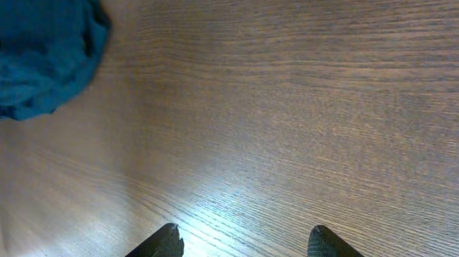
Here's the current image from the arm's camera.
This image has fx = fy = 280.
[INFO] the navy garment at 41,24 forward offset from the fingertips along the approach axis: 33.1 cm
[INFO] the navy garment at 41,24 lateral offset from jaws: Left 28.0 cm
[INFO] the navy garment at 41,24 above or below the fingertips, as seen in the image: Above
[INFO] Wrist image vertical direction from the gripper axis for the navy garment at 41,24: Up
